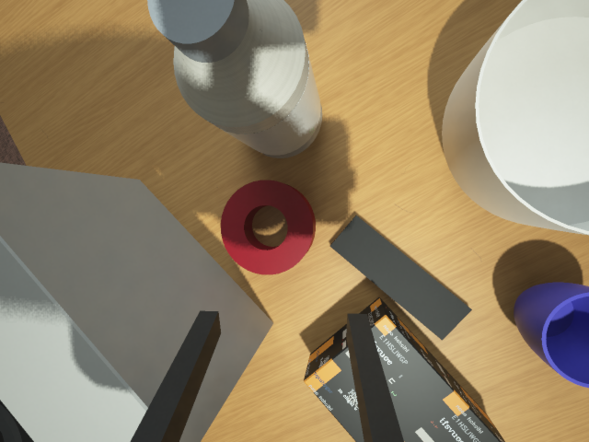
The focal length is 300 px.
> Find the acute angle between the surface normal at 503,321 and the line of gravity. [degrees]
around 0 degrees
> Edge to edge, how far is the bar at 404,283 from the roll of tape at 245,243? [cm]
around 1.3 cm
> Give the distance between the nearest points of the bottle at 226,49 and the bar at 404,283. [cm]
around 6.1 cm
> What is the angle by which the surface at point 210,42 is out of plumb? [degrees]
around 1 degree
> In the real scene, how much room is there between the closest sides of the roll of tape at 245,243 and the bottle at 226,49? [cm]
around 1.8 cm
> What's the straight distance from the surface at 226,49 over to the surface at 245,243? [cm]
around 13.5 cm
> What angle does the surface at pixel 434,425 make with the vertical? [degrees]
around 90 degrees
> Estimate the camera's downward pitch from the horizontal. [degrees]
around 80 degrees
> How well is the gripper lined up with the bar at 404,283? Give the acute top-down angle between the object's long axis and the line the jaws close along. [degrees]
around 39 degrees
